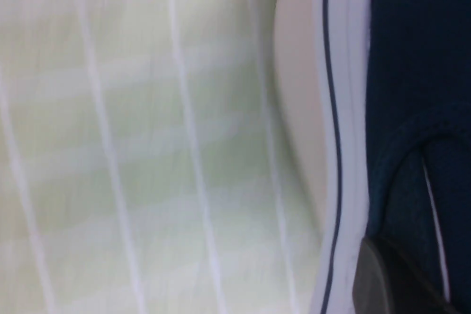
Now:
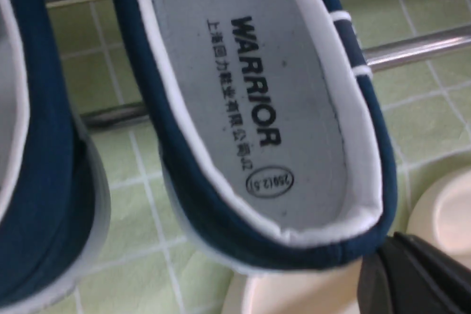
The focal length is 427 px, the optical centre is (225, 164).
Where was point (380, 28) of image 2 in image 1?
out of view
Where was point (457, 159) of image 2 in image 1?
out of view
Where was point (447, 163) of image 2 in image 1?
out of view
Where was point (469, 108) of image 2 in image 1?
out of view
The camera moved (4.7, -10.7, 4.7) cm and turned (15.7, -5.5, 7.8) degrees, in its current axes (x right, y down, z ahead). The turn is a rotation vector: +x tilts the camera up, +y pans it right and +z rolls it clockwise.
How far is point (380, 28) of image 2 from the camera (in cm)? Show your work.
Same point in image 1: out of view, so can't triangulate
Depth ~ 27.8 cm
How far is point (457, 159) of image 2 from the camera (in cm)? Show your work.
Same point in image 1: out of view, so can't triangulate
Depth ~ 26.4 cm
